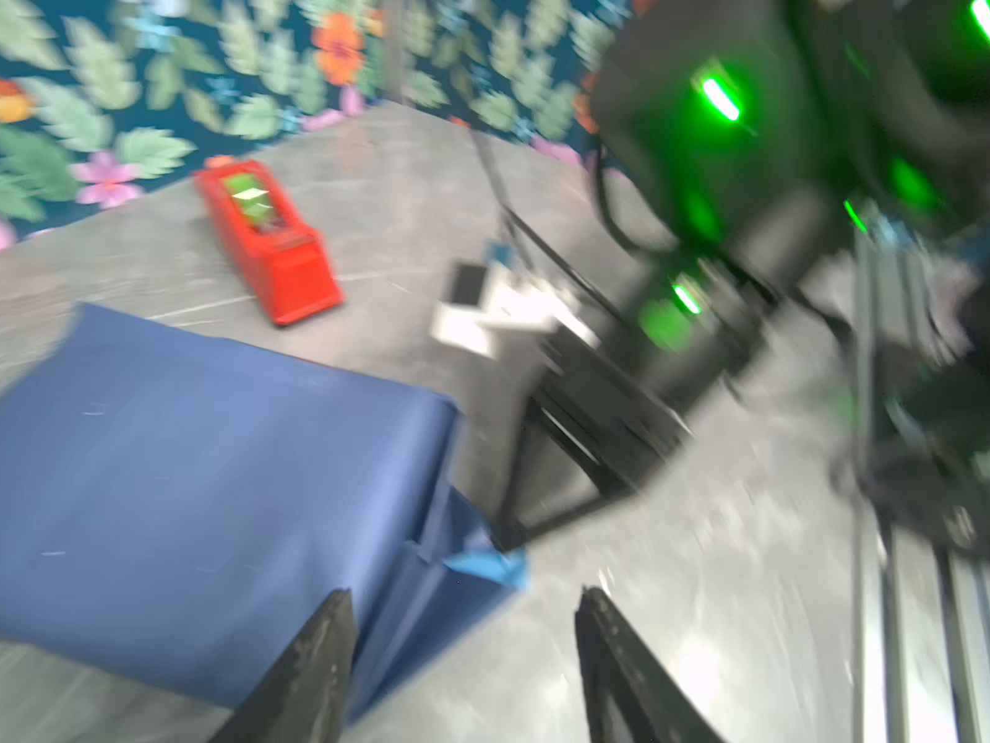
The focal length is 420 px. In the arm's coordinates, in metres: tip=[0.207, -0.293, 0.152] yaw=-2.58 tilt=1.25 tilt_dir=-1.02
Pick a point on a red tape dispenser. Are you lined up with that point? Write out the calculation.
Red tape dispenser: pixel (270, 245)
Going straight down, the gripper lands at: (448, 720)
Offset right in the image: about -0.139 m
Offset up in the image: about 0.250 m
Image right, in the arm's axes = (cos(yaw), sin(yaw)) = (cos(-2.58), sin(-2.58)) = (-0.846, -0.533)
Image up, in the arm's axes = (-sin(yaw), cos(yaw)) = (0.533, -0.846)
Move = offset right * image right + offset up * image up = -0.139 * (-0.846, -0.533) + 0.250 * (0.533, -0.846) = (0.251, -0.137) m
New position = tip + move = (0.207, -0.293) + (0.251, -0.137) = (0.458, -0.430) m
Distance to move = sqrt(0.251^2 + (-0.137)^2) = 0.286 m
Lined up (within 0.02 m)? 0.286 >= 0.02, so no
